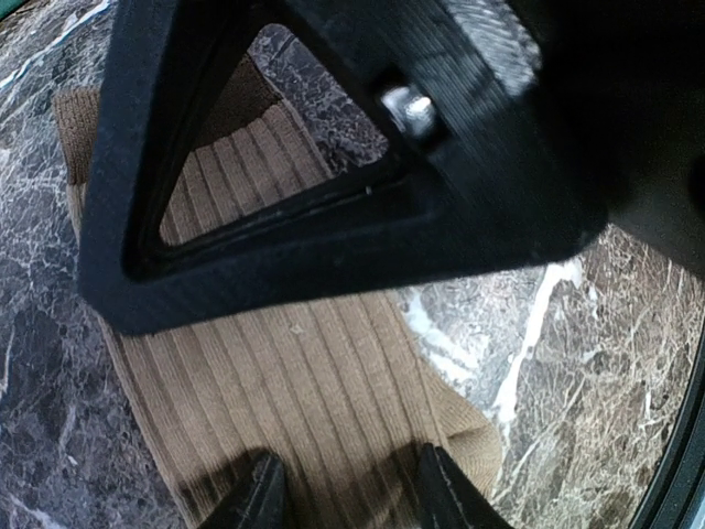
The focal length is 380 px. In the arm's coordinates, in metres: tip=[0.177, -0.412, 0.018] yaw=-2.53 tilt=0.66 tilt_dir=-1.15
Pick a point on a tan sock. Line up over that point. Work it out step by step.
Tan sock: pixel (322, 382)
Where the gripper would land: (349, 460)
Gap right in the picture ≈ -0.007 m
Gap up in the picture ≈ 0.023 m
Picture right, in the arm's axes = (cos(yaw), sin(yaw)) = (cos(-2.53), sin(-2.53)) = (-0.819, -0.574)
Picture up, in the arm's axes = (-sin(yaw), cos(yaw)) = (0.574, -0.819)
Move = gap right × picture right + gap up × picture up = -0.007 × (-0.819, -0.574) + 0.023 × (0.574, -0.819) = (0.019, -0.015) m
Target = tip + move = (0.177, -0.412) + (0.019, -0.015) = (0.196, -0.427) m
Distance to move = √(0.019² + (-0.015)²) = 0.024 m
Lined up already (within 0.02 m)? 0.024 ≥ 0.02, so no
